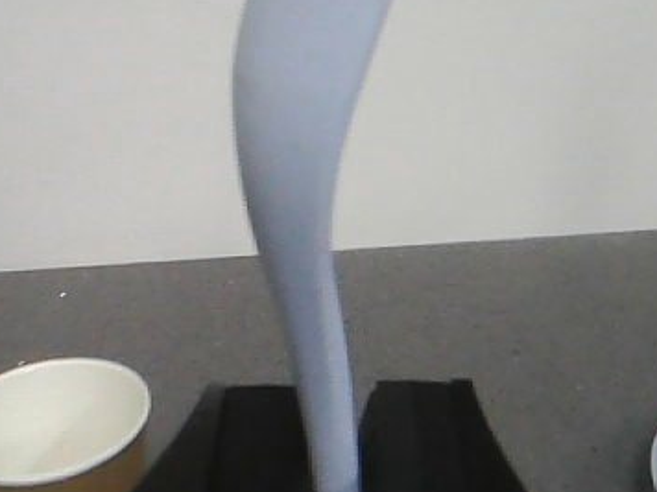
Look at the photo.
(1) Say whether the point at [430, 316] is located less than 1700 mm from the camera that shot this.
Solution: Yes
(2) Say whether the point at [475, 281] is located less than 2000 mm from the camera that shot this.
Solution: Yes
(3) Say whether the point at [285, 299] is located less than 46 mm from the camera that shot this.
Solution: No
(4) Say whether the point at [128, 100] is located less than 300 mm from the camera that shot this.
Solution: No
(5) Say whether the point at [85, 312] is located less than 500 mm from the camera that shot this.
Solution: No
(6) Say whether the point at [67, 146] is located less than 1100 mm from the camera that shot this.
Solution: Yes
